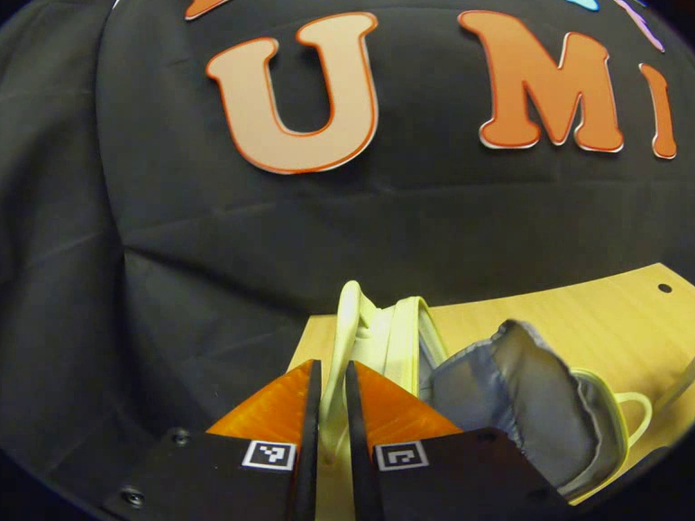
Let me know how far beyond the spot at pixel (398, 34) the spot at pixel (288, 219) sits along the viewing direction.

roughly 202 millimeters

Which one is more distant from the lens: the spot at pixel (119, 361) or the spot at pixel (151, 283)?

the spot at pixel (151, 283)

The spot at pixel (177, 80) closer than 200 millimeters to the lens?

no

Compute the depth of the spot at pixel (160, 82) in camera coordinates.

roughly 343 millimeters

How far does the spot at pixel (475, 187) lie from the point of view of this shot?

roughly 451 millimeters

Length of the straight line joining the spot at pixel (151, 283) and the spot at pixel (475, 187)?

roughly 693 millimeters

